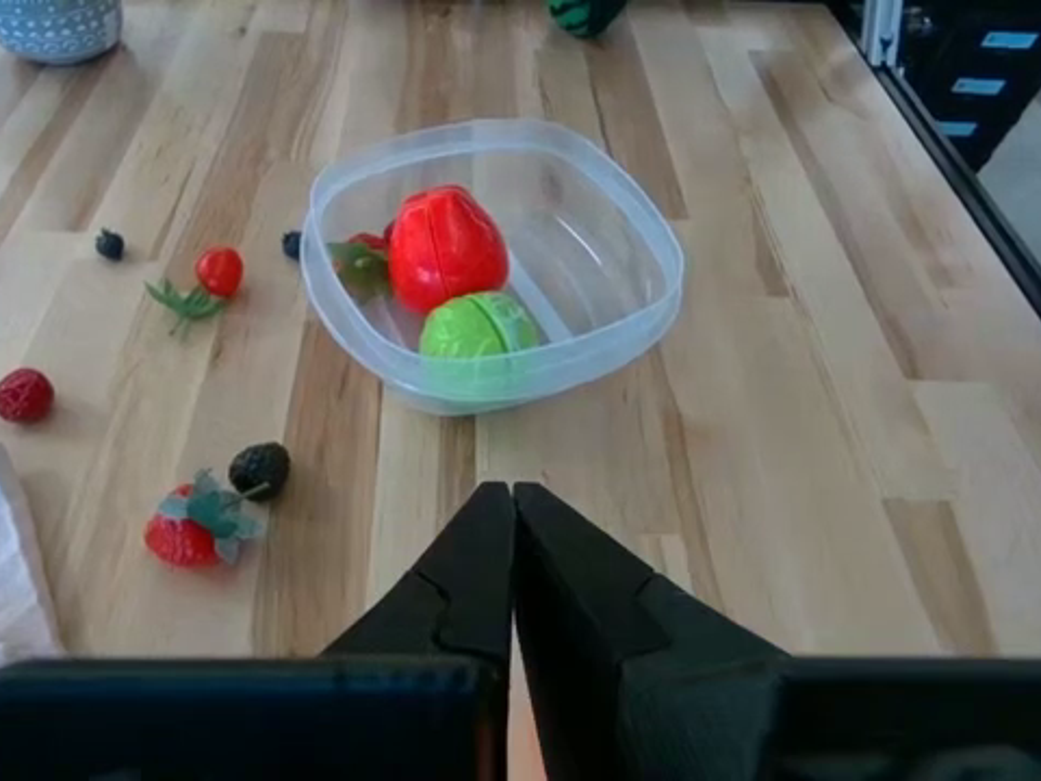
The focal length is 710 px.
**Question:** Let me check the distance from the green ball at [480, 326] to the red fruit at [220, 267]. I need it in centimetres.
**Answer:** A straight line from the green ball at [480, 326] to the red fruit at [220, 267] would be 15.1 centimetres long.

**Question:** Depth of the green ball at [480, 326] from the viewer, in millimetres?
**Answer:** The green ball at [480, 326] appears at a camera distance of 302 millimetres.

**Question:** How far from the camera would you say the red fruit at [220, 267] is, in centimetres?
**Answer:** The camera is separated from the red fruit at [220, 267] by 36.3 centimetres.

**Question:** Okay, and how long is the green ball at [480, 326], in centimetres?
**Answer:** The span of the green ball at [480, 326] along its longest direction is 4.9 centimetres.

